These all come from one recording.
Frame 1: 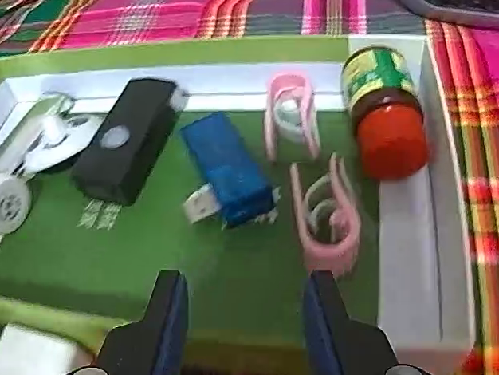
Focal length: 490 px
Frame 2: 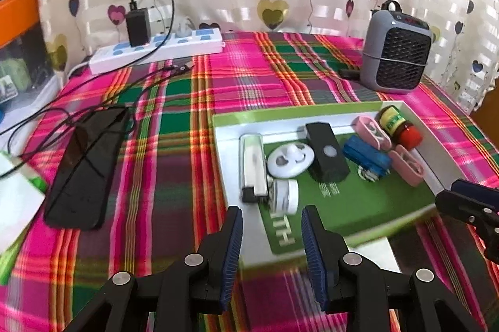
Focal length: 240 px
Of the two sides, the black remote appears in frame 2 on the right.
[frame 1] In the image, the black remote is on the left.
